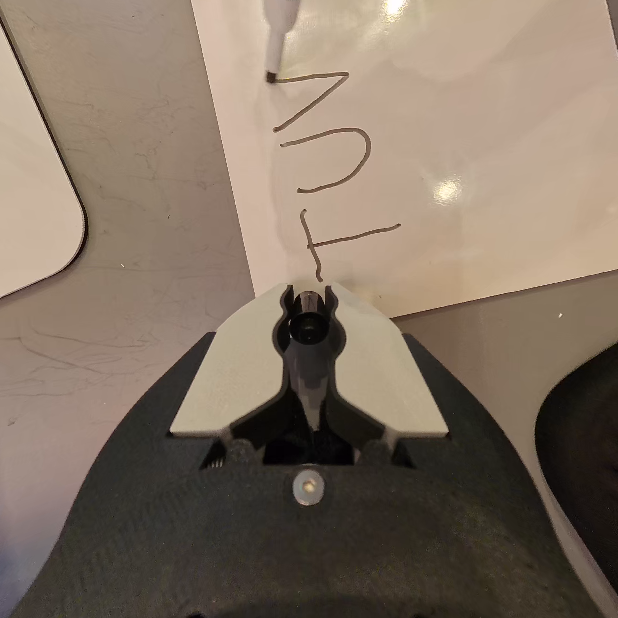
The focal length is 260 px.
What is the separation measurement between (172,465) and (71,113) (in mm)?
204

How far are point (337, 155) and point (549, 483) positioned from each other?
0.219m

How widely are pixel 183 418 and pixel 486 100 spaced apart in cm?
21.4

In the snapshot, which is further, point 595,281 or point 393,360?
point 595,281

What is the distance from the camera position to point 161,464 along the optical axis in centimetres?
5.6

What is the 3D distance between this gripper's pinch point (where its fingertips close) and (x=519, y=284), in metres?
0.119

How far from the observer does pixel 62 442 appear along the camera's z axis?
0.485 ft

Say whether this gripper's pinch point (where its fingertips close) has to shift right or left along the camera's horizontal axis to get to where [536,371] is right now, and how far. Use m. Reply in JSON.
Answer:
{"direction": "right", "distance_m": 0.128}

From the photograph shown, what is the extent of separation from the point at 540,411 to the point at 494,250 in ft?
0.310

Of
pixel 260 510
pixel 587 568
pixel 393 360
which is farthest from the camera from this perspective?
pixel 587 568

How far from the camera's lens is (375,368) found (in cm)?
7.9

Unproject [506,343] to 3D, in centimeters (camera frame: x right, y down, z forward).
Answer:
(11.2, 2.0, 14.7)

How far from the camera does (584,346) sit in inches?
5.79

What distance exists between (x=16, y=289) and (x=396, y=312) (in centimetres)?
21.4

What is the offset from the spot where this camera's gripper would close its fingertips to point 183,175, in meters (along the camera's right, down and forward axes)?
(-0.073, -0.066, 0.006)

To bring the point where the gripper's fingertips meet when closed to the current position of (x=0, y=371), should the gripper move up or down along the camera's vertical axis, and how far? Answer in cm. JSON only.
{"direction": "down", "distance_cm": 4.6}

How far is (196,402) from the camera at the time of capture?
6.9 cm

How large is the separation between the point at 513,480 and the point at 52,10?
297mm

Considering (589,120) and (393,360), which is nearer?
(393,360)

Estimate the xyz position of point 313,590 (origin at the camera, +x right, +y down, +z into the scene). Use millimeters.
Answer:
(1, 41, 38)

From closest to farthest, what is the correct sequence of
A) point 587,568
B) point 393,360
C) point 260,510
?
point 260,510
point 393,360
point 587,568

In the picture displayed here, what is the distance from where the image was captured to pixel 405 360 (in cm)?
8.2

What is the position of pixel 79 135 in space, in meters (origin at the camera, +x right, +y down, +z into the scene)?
(-0.132, -0.100, 0.149)

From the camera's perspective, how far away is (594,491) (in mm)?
130

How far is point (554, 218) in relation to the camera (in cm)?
14.7

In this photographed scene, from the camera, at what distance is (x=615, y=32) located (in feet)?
0.483

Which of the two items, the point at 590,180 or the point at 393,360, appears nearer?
the point at 393,360
